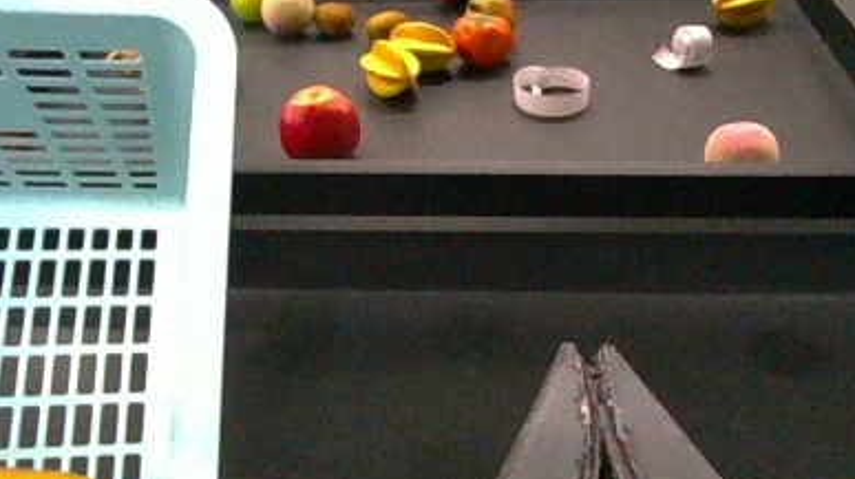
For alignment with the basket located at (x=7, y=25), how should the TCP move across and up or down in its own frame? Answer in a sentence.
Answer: Move the gripper 21.6 centimetres left and 6.4 centimetres down.
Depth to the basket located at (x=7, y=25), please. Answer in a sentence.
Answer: The depth is 37.3 centimetres.
